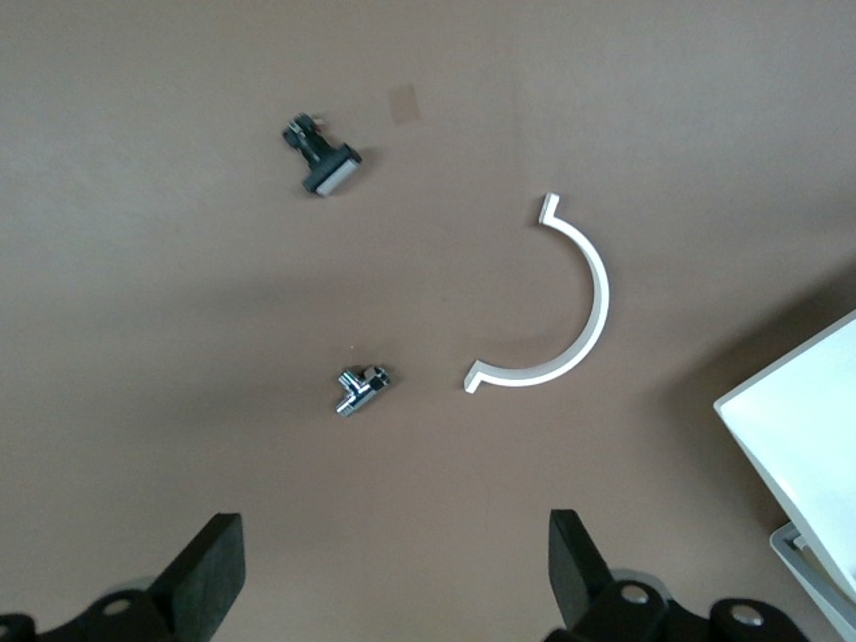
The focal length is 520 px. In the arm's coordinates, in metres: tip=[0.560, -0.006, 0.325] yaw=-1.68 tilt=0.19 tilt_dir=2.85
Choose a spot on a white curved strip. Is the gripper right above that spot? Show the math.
White curved strip: at (486, 373)
Where the gripper would land: (432, 298)
Offset right in the image: about 0.049 m
Offset up in the image: about -0.069 m
Image right, in the arm's axes = (cos(yaw), sin(yaw)) = (cos(-1.68), sin(-1.68)) = (-0.109, -0.994)
Image up, in the arm's axes = (-sin(yaw), cos(yaw)) = (0.994, -0.109)
Move = offset right * image right + offset up * image up = 0.049 * (-0.109, -0.994) + (-0.069) * (0.994, -0.109) = (-0.074, -0.041) m
Target = tip + move = (0.560, -0.006) + (-0.074, -0.041) = (0.486, -0.047) m
Length of the move = sqrt((-0.074)^2 + (-0.041)^2) = 0.085 m
Lined up (within 0.02 m)? 0.085 >= 0.02, so no
